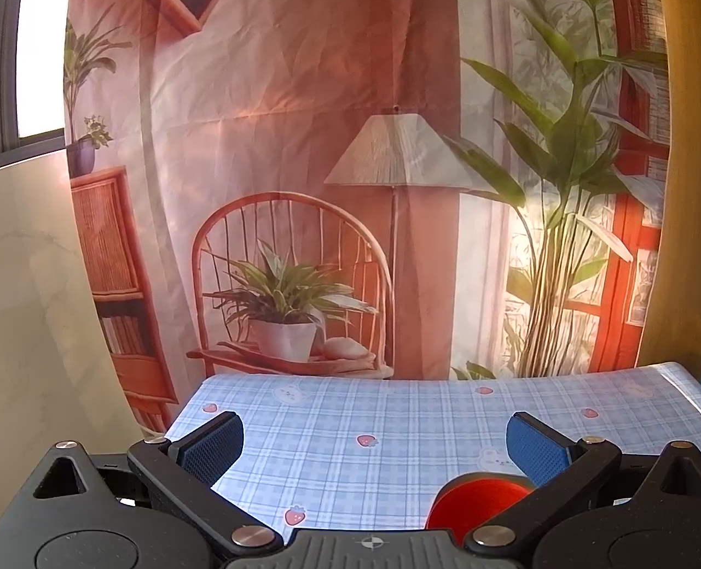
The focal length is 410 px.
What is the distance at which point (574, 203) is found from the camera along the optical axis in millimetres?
601

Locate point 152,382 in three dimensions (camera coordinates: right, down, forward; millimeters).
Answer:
(-478, 227, 887)

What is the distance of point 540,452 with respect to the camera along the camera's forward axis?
105mm

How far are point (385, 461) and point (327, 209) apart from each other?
408 mm

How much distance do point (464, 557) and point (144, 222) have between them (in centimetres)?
83.4

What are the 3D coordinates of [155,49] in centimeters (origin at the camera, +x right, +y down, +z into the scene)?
(-37.4, -45.2, 62.3)

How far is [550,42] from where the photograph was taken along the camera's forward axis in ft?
1.717

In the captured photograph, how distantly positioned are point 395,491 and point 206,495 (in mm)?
423

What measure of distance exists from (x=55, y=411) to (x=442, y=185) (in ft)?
3.646

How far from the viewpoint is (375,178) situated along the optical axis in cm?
65.4

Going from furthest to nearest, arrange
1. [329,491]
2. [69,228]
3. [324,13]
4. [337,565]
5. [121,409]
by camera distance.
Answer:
1. [121,409]
2. [69,228]
3. [324,13]
4. [329,491]
5. [337,565]

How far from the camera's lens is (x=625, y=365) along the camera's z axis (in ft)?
2.218

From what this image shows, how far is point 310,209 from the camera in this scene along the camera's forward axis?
686 mm

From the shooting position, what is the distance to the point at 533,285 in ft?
2.162

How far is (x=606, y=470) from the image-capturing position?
0.237 ft

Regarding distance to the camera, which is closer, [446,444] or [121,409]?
[446,444]

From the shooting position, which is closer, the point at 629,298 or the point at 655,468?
the point at 655,468

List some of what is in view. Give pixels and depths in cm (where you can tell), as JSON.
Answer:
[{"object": "printed room backdrop", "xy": [326, 169], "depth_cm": 66.1}, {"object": "red bowl", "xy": [471, 499]}]
